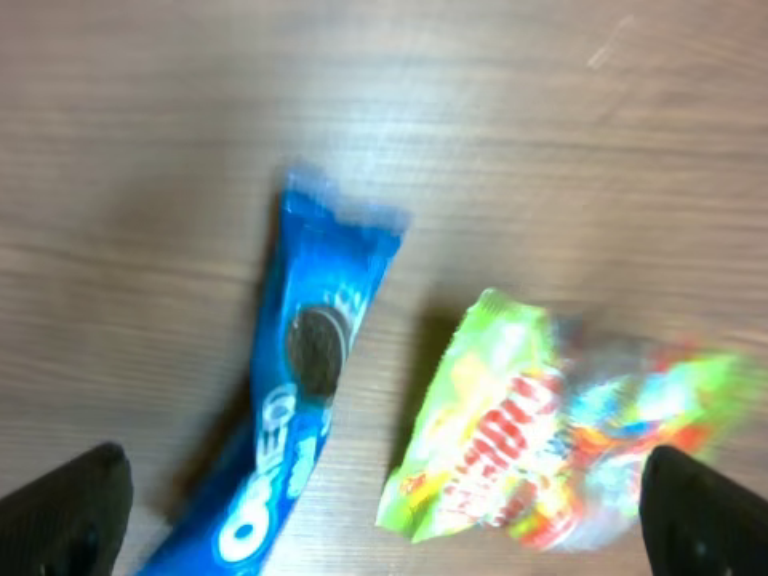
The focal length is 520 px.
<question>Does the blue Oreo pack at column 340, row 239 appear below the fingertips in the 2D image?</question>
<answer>no</answer>
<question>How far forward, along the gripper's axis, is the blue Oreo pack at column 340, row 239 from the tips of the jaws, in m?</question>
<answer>about 0.137 meters</answer>
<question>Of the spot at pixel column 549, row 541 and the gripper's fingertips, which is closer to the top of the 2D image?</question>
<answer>the gripper's fingertips</answer>
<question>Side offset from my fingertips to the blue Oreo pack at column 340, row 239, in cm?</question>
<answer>left: 1.6 centimeters</answer>
